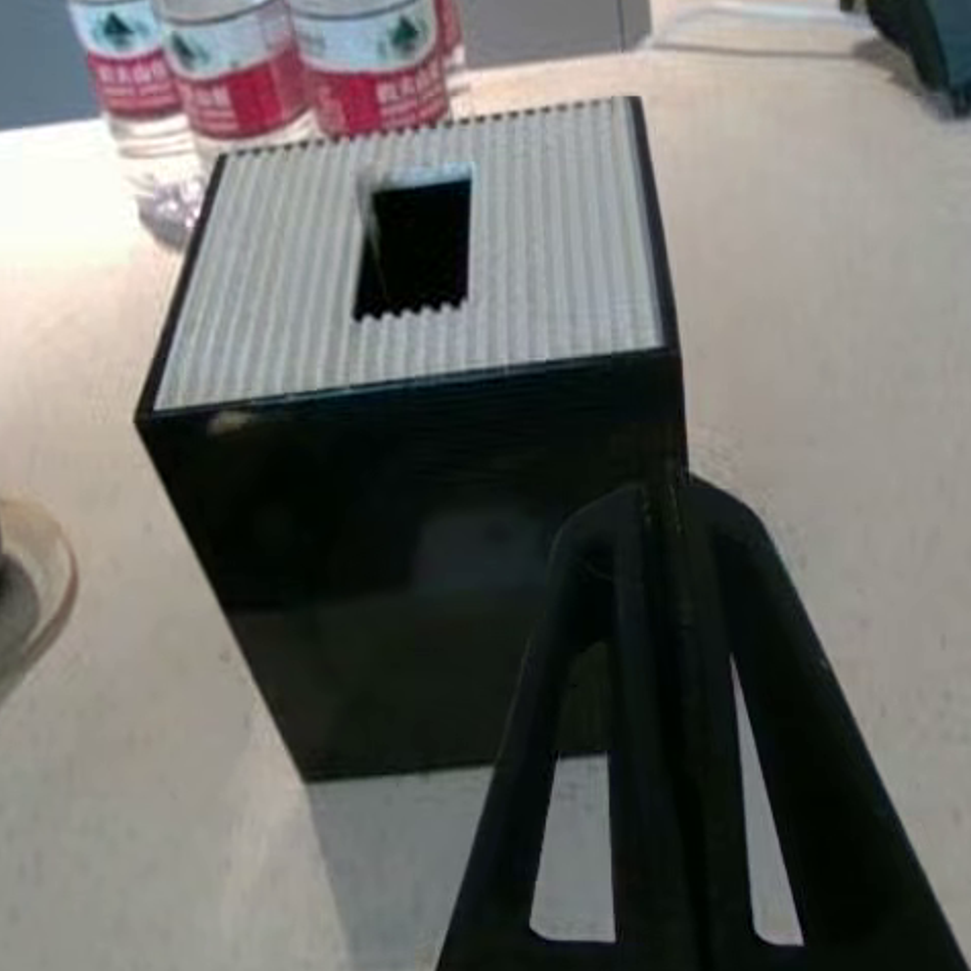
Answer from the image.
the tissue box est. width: 12.6 cm
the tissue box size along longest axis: 18.5 cm
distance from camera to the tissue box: 30.2 cm
